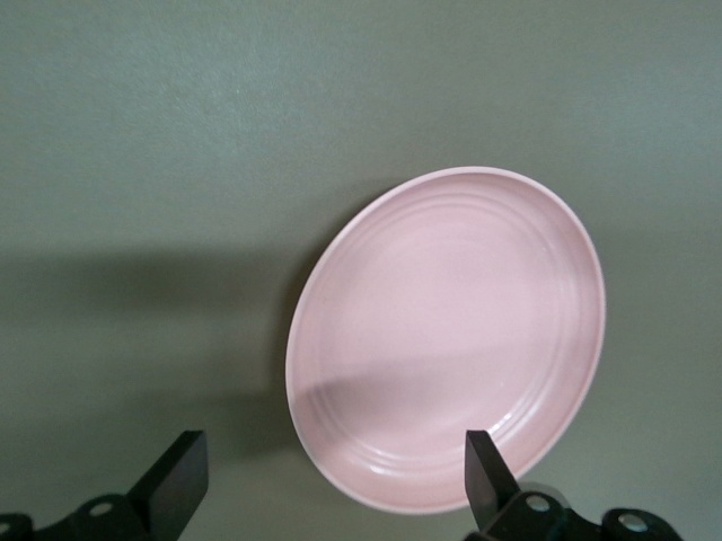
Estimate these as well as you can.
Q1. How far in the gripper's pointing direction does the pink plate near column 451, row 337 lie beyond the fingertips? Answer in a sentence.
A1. The approach depth from the fingertips to the pink plate is about 97 mm.

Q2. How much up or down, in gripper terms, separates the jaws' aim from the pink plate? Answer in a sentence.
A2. Relative to where the jaws point in the wrist view, the pink plate is 17 mm up.

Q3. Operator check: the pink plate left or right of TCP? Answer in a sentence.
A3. The pink plate is positioned to the gripper's right.

